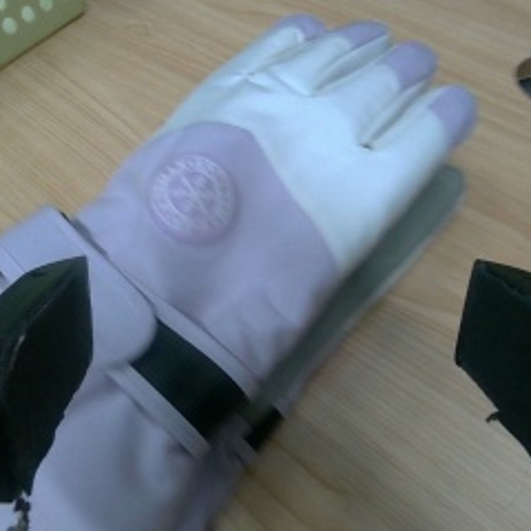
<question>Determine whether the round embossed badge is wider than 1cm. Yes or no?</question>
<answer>Yes</answer>
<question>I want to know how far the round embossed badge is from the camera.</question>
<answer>15.4cm from the camera.</answer>
